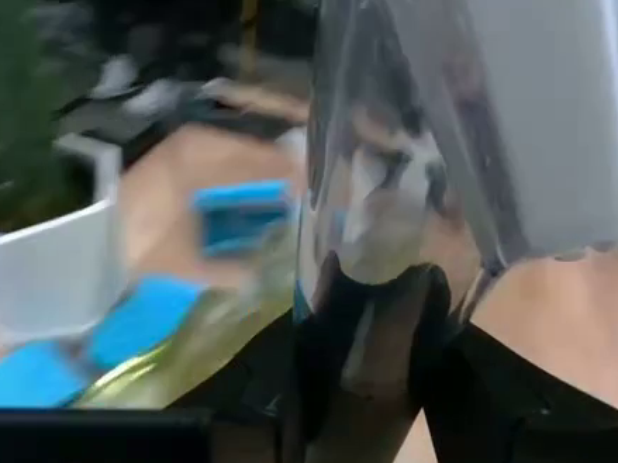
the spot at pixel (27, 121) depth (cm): 30.1
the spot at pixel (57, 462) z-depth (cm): 3.5
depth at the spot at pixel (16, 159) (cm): 30.7
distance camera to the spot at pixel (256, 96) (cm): 86.4
